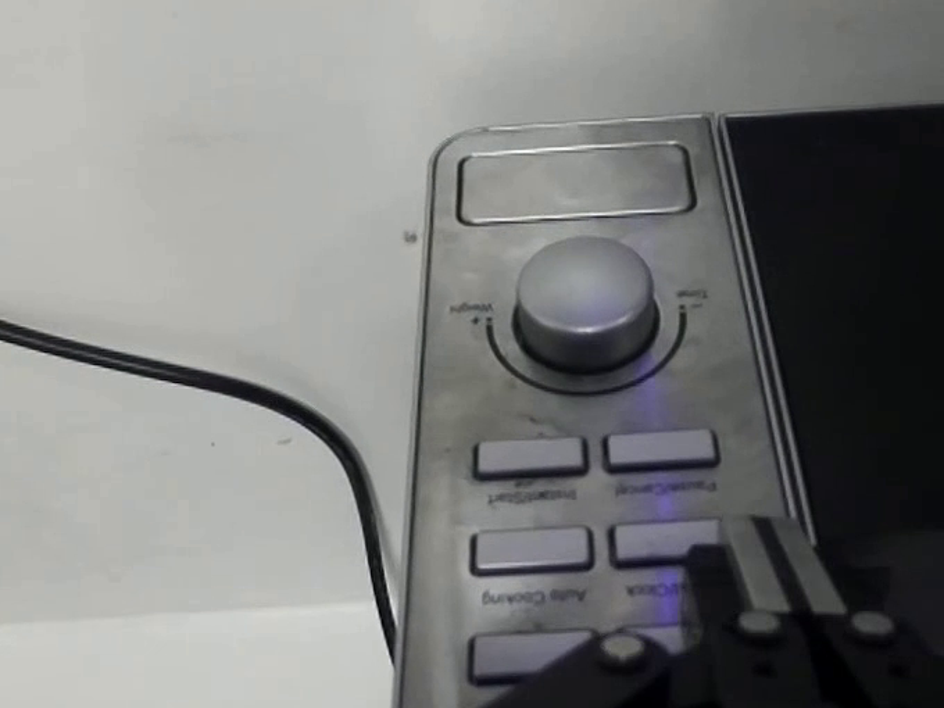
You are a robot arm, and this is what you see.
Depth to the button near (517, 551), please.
18.2 centimeters

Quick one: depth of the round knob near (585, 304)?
20.5 centimeters

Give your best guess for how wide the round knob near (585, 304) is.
3.0 centimeters

